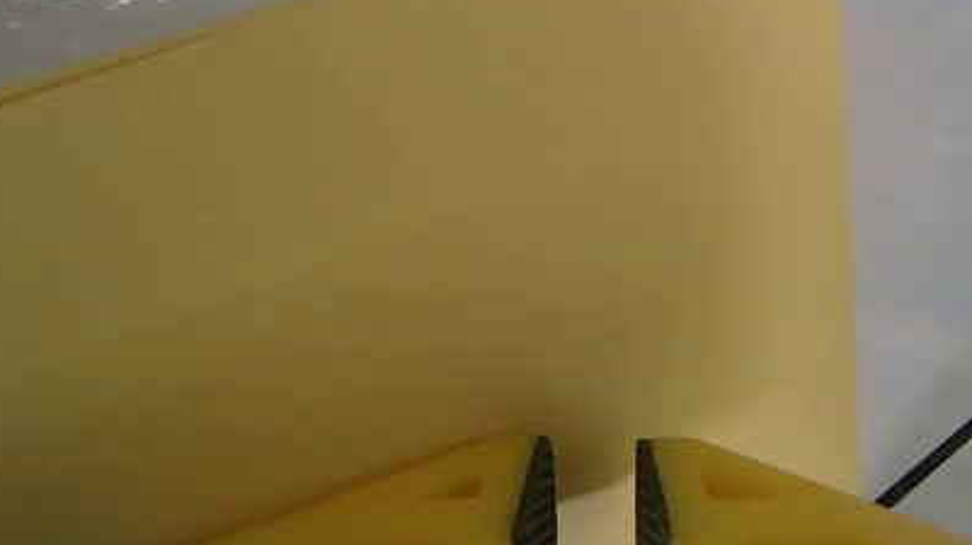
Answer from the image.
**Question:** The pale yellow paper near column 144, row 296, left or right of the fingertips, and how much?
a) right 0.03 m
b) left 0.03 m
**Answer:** b

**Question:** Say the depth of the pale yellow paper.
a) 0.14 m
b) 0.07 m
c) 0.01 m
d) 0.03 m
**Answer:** b

